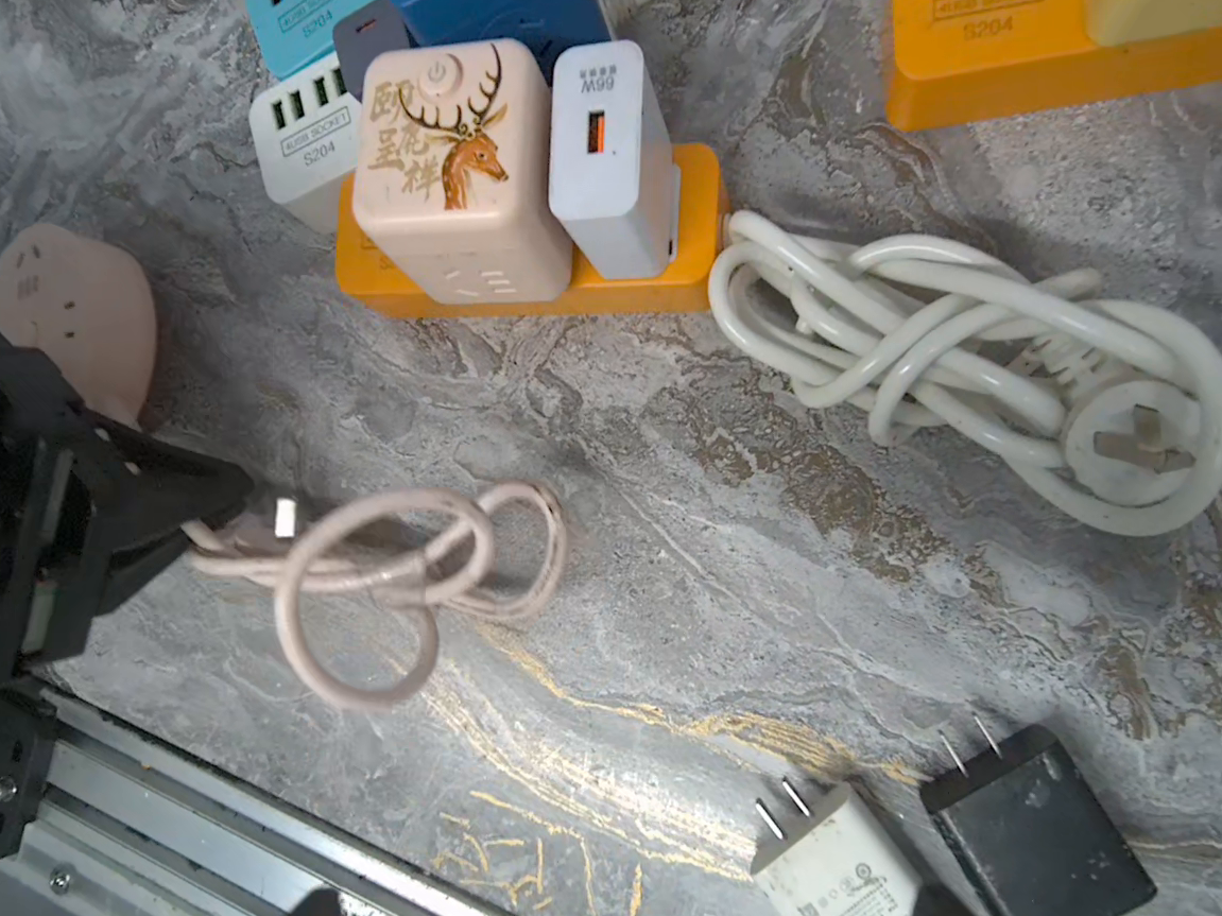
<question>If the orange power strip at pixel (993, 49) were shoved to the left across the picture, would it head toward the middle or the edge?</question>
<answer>the middle</answer>
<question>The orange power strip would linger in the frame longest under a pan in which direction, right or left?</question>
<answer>right</answer>
